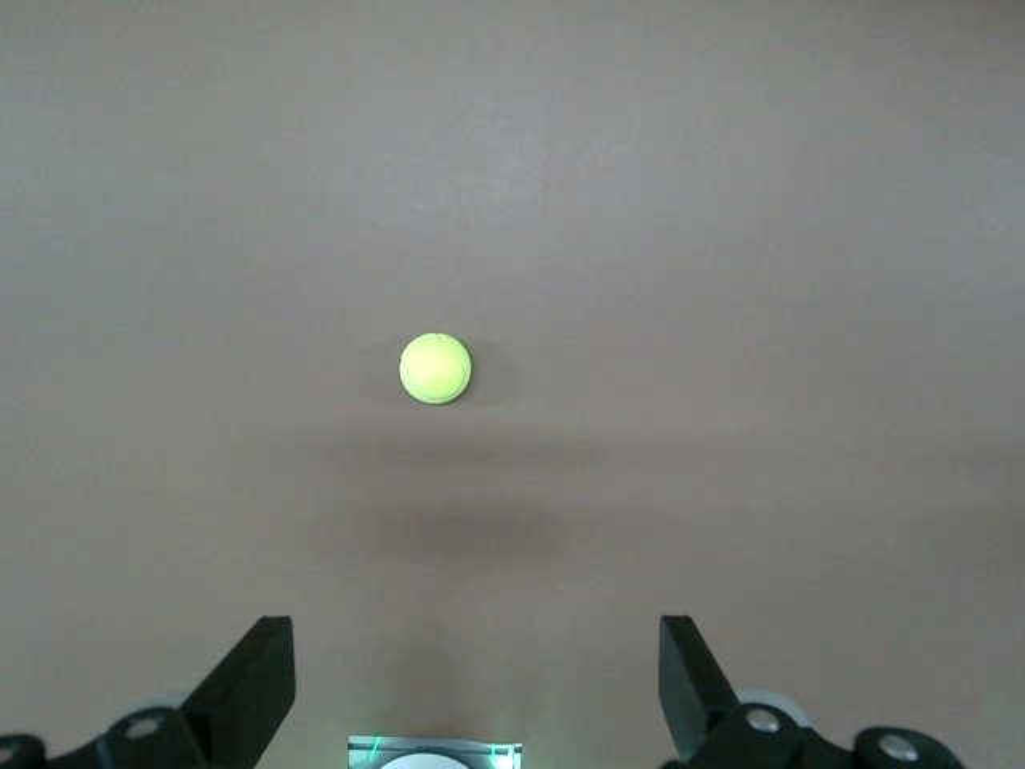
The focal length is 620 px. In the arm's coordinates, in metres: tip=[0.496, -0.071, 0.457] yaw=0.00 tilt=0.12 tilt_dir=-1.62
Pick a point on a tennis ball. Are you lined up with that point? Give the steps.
Tennis ball: pixel (436, 359)
Where the gripper would land: (509, 358)
Offset right in the image: about -0.066 m
Offset up in the image: about 0.008 m
Image right, in the arm's axes = (cos(yaw), sin(yaw)) = (cos(0.00), sin(0.00)) = (1.000, 0.000)
Image up, in the arm's axes = (-sin(yaw), cos(yaw)) = (0.000, 1.000)
Move = offset right * image right + offset up * image up = -0.066 * (1.000, 0.000) + 0.008 * (0.000, 1.000) = (-0.066, 0.008) m
Goal = tip + move = (0.496, -0.071) + (-0.066, 0.008) = (0.430, -0.063) m
Distance to move = sqrt((-0.066)^2 + 0.008^2) = 0.066 m
Lined up (within 0.02 m)? 0.066 >= 0.02, so no
